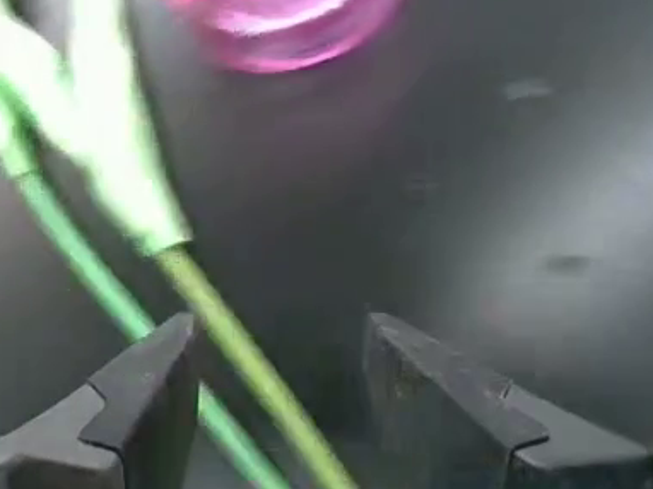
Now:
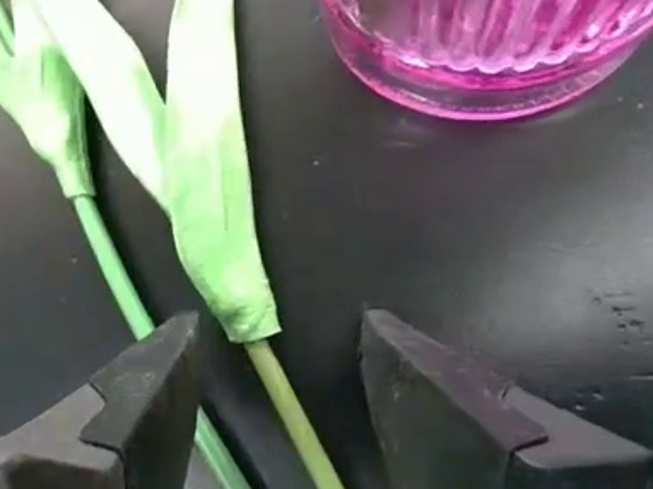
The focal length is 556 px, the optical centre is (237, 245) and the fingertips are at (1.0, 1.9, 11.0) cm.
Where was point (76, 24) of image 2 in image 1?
[4, 41]
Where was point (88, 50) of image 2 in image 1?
[15, 60]
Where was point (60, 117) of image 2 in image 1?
[2, 118]
